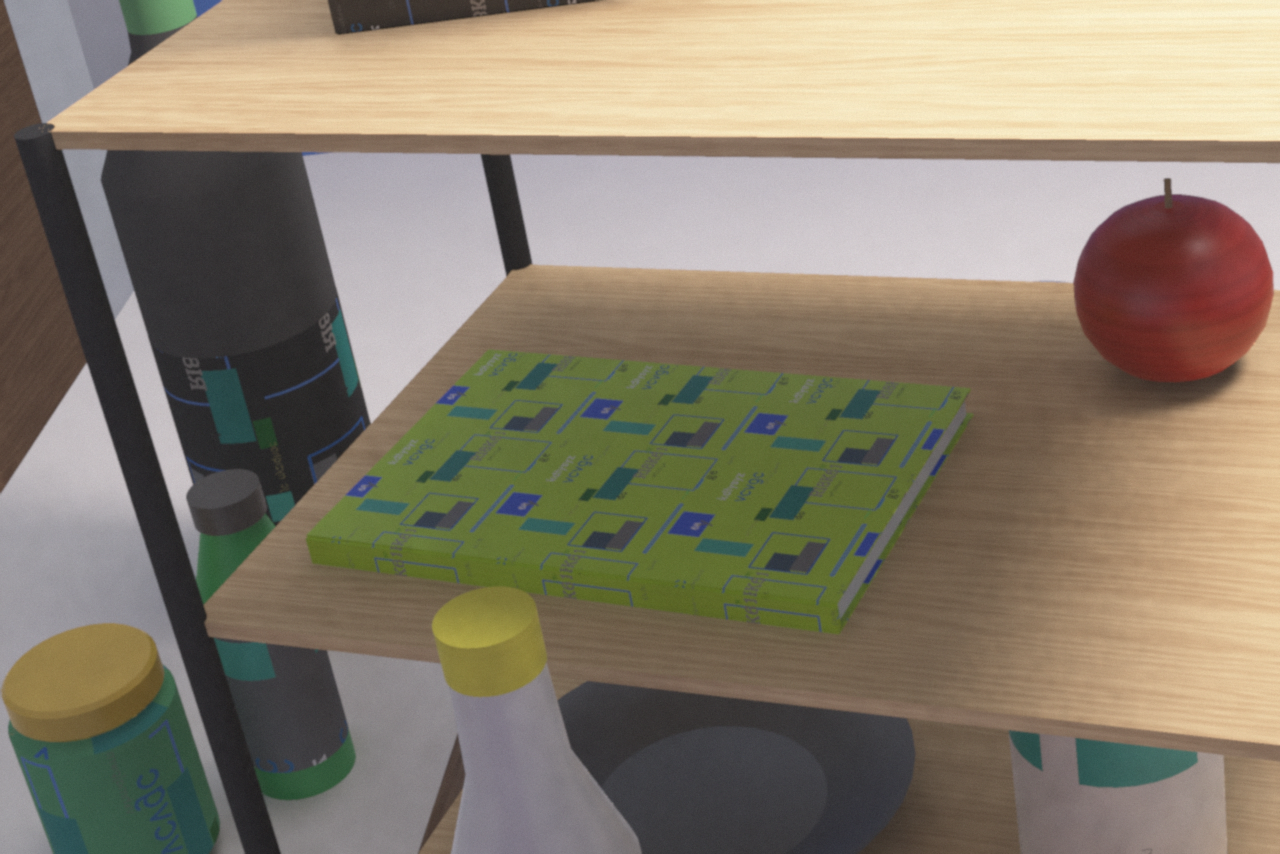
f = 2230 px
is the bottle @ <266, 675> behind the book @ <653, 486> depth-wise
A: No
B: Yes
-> B
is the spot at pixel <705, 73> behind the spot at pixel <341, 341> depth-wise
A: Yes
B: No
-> B
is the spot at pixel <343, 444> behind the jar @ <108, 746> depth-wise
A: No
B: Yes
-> B
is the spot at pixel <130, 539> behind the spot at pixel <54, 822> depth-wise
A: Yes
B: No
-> A
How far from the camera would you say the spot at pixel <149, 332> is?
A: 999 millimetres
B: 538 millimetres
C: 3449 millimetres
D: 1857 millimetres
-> A
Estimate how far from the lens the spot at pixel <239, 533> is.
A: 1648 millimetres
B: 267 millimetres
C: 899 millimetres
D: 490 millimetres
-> C
